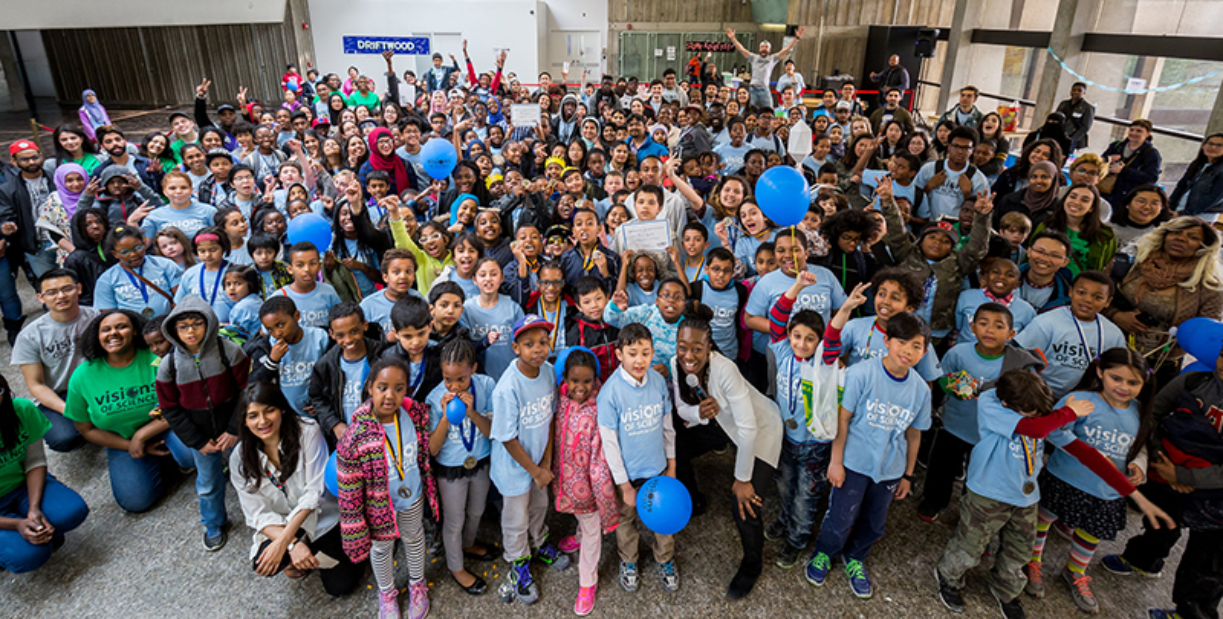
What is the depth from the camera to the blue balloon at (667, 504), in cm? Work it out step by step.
Edges: (664, 475), (664, 534)
Real size across the line of sight ≈ 25.3 cm
Size in pixels = 534 − 475 = 59 px
Focal length ≈ 620 px
Depth = focal length × real size / size in pixels = 620 × 25.3 / 59 = 265.9 cm
